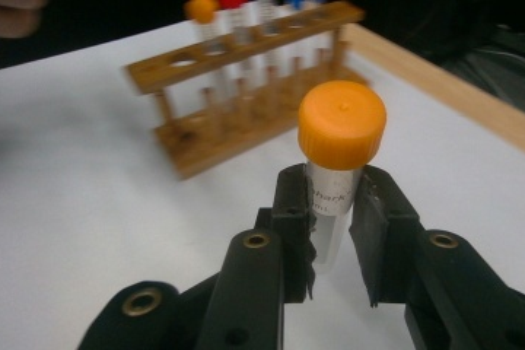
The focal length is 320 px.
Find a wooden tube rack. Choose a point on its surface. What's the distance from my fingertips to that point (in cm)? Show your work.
Where the fingertips would meet: at (325, 193), depth ≈ 11.2 cm
Wooden tube rack: at (203, 137), depth ≈ 30.5 cm
Forward = object depth - fingertip depth = 30.5 - 11.2 = 19.3 cm
Right of the fingertips ≈ -10.2 cm
Down from the fingertips ≈ -4.2 cm
Total distance = sqrt(forward^2 + right^2 + down^2) = sqrt(19.3^2 + (-10.2)^2 + (-4.2)^2) = 22.2 cm
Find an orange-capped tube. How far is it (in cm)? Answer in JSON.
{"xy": [341, 113], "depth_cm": 5.9}
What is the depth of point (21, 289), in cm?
22.2
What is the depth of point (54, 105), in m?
0.353
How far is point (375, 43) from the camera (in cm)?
50.5
